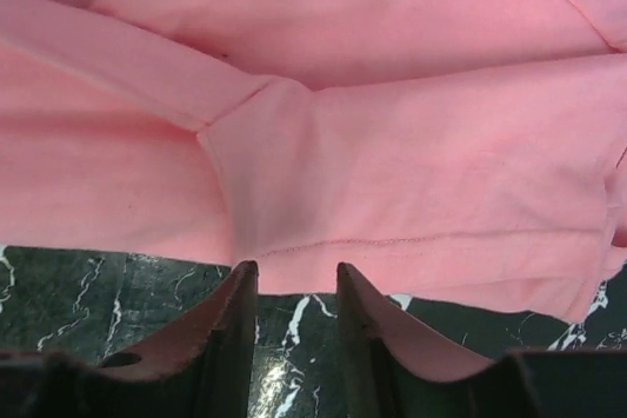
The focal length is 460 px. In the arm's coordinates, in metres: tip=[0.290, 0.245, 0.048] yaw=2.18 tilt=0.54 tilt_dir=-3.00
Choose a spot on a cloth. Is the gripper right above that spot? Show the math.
Cloth: pixel (425, 106)
Spot straight below the gripper: (281, 249)
Error right in the picture ≈ 0.057 m
Error up in the picture ≈ 0.047 m
Picture right, in the arm's axes = (cos(yaw), sin(yaw)) = (cos(2.18), sin(2.18)) = (-0.572, 0.820)
Picture up, in the arm's axes = (-sin(yaw), cos(yaw)) = (-0.820, -0.572)
Move = error right · picture right + error up · picture up = 0.057 · (-0.572, 0.820) + 0.047 · (-0.820, -0.572) = (-0.071, 0.020) m
New position = tip + move = (0.290, 0.245) + (-0.071, 0.020) = (0.219, 0.265) m
Length of the move = √((-0.071)² + 0.020²) = 0.074 m
Lined up (within 0.02 m)? 0.074 ≥ 0.02, so no
